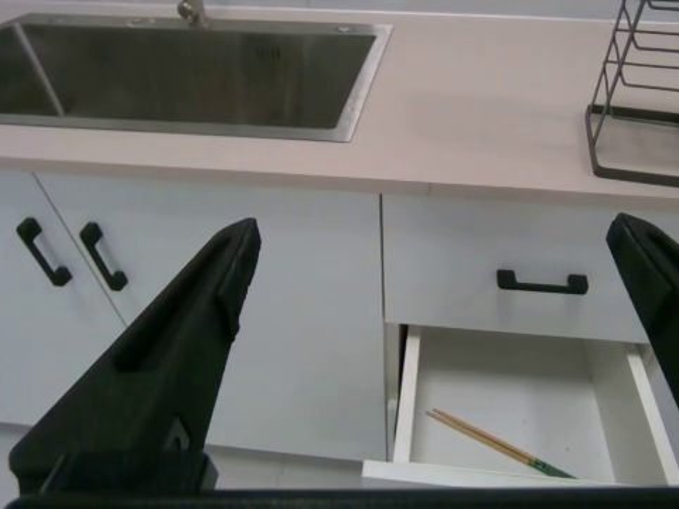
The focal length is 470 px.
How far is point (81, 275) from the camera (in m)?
0.610
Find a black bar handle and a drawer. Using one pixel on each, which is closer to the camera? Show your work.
Black bar handle: pixel (115, 277), depth: about 59.0 cm
Drawer: pixel (552, 393), depth: about 73.4 cm
Compare the depths: 59.0 < 73.4
Answer: black bar handle
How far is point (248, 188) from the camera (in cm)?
48.2
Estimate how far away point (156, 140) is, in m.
0.500
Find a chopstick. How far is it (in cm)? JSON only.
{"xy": [451, 422], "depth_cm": 69.8}
